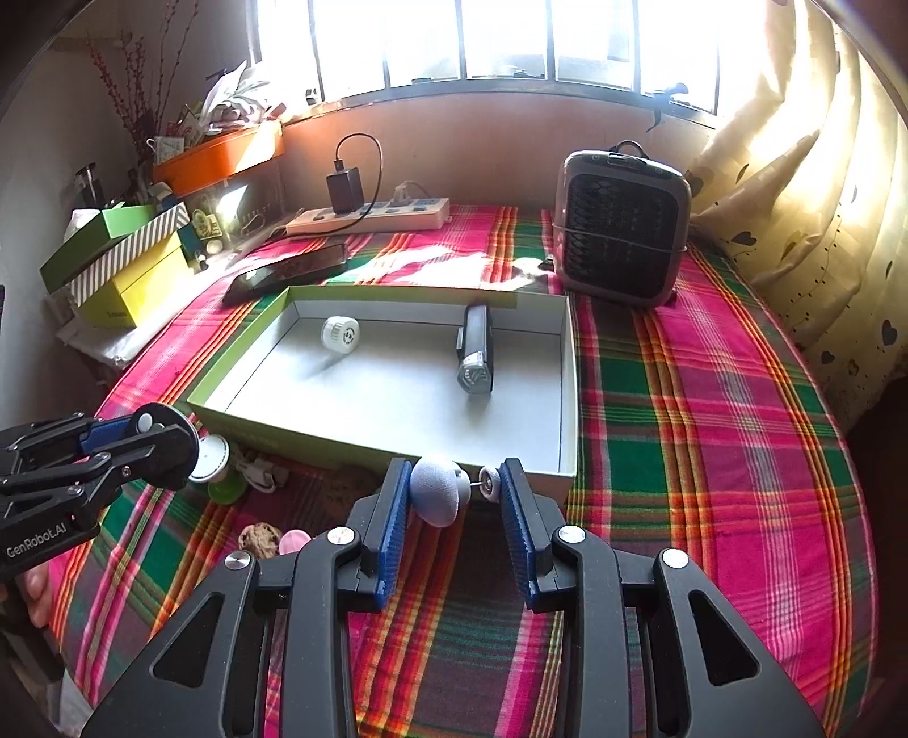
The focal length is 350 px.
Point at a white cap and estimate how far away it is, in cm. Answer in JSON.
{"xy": [341, 334], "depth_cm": 24.9}
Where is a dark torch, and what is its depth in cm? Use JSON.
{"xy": [475, 346], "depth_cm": 21.9}
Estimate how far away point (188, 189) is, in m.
0.43
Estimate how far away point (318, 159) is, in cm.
55.4
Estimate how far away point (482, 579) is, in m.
0.15
